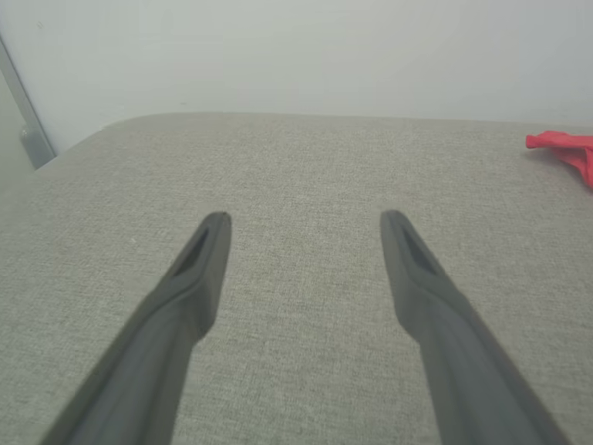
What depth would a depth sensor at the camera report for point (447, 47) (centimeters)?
53.1 cm
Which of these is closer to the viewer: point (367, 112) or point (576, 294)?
point (576, 294)
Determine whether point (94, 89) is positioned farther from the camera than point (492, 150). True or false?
true
